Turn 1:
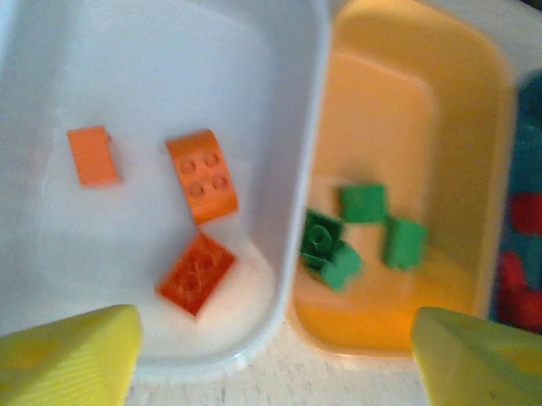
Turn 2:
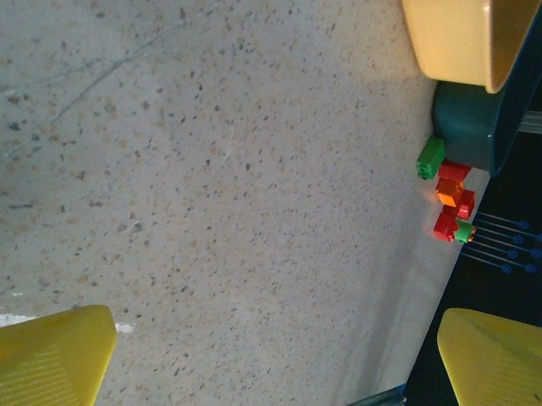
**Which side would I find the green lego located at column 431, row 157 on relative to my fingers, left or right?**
right

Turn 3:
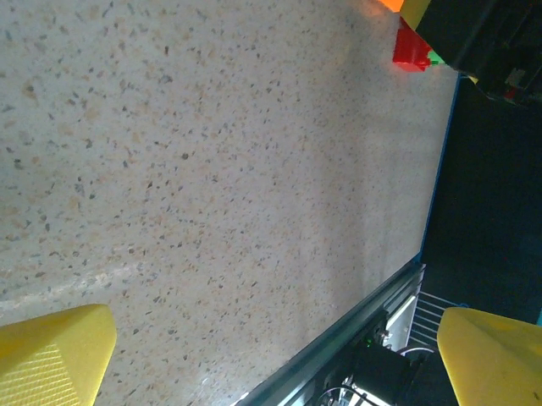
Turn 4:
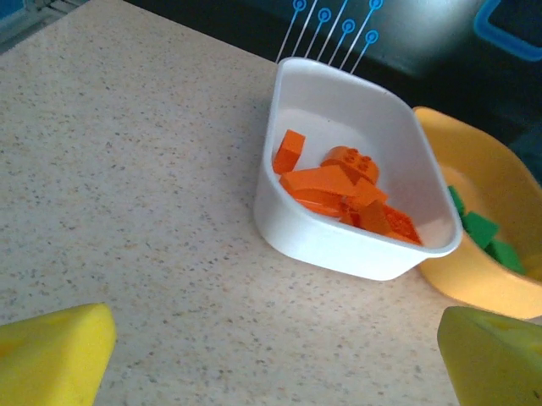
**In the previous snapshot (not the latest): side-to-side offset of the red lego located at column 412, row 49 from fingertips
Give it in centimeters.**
right: 13.5 cm

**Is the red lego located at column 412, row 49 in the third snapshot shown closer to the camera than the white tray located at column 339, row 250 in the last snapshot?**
no

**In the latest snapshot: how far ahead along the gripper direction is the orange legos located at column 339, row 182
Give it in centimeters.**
20.1 cm

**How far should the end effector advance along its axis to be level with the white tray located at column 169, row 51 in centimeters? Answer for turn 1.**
18.1 cm

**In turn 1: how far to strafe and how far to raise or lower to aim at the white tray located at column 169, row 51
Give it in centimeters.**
left: 7.5 cm, up: 6.3 cm

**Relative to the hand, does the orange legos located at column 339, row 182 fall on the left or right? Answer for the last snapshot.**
right

